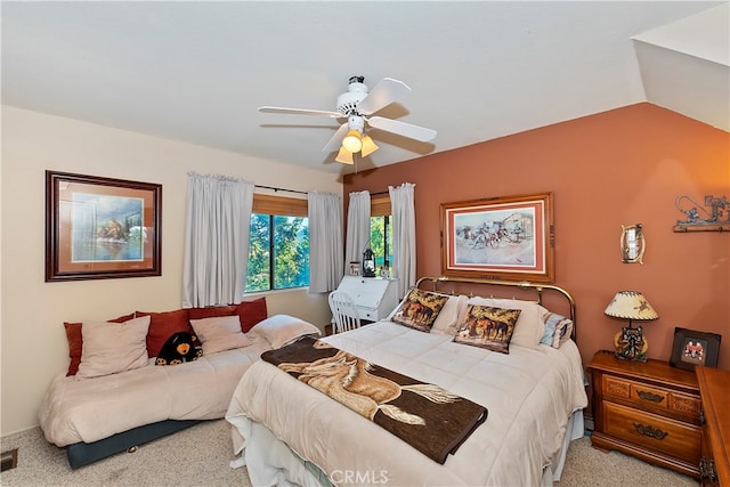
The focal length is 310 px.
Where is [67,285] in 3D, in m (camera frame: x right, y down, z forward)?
(-2.59, 0.37, 2.74)

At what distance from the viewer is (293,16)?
1498mm

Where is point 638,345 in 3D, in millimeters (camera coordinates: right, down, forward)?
(2028, 754, 2334)

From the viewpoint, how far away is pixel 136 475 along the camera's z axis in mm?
2088

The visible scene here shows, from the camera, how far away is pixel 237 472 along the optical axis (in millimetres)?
2121

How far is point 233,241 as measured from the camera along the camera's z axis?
3639 mm

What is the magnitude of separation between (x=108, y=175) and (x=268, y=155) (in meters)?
1.57

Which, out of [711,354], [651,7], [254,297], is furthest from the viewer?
[254,297]

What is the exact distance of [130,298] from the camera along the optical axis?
3049mm

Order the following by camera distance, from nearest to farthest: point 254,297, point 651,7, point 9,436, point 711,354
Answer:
point 651,7 < point 711,354 < point 9,436 < point 254,297

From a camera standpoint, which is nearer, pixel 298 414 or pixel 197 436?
pixel 298 414

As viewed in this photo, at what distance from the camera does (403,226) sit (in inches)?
154

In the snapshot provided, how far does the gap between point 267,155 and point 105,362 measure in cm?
257

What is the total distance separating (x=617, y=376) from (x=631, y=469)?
0.57 meters

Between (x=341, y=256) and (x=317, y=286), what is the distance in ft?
1.93

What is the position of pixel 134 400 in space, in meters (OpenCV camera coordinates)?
(-1.69, 1.15, 2.29)

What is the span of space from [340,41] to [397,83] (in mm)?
446

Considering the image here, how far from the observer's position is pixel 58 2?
56.3 inches

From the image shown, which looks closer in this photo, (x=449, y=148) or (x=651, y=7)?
(x=651, y=7)

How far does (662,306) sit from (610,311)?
0.40 m

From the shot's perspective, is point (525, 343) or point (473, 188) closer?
point (525, 343)

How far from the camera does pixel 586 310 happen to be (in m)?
2.69

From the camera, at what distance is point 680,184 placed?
2.28 m
